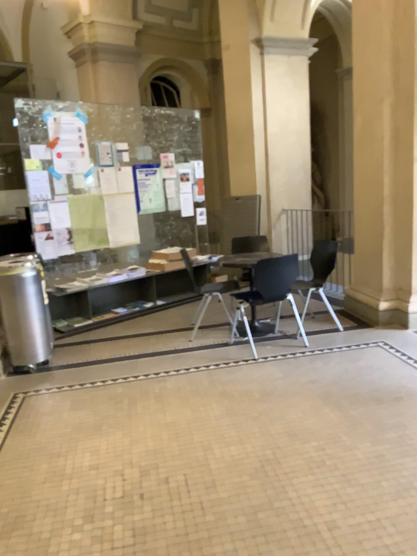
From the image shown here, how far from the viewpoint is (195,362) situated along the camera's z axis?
3.68m

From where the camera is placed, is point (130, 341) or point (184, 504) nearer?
point (184, 504)

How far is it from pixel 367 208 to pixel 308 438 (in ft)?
8.46

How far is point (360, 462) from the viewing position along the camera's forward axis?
7.39ft

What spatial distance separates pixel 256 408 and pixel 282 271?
1.74 meters

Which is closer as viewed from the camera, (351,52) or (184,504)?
(184,504)

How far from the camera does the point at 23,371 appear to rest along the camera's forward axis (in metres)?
3.73

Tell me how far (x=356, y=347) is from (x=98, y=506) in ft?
8.12

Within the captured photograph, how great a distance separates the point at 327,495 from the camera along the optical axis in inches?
80.3

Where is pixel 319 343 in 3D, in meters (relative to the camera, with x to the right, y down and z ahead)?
(0.96, 0.58, 3.95)

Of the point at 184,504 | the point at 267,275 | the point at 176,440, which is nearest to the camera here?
the point at 184,504

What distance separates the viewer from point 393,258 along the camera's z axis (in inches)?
166

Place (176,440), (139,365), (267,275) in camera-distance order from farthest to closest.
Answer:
(267,275) → (139,365) → (176,440)

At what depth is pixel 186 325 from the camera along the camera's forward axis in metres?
4.75

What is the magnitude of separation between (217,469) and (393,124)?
3.29 meters

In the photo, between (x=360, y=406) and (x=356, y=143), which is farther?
(x=356, y=143)

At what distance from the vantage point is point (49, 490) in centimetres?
221

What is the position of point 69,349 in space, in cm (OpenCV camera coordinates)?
(-128, 67, 416)

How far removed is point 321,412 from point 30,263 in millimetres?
2546

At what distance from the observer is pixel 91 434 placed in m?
2.70

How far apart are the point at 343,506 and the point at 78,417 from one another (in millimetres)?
1721

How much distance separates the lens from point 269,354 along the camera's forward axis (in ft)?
12.4

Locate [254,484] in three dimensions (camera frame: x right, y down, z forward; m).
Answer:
(0.21, 0.99, 2.15)
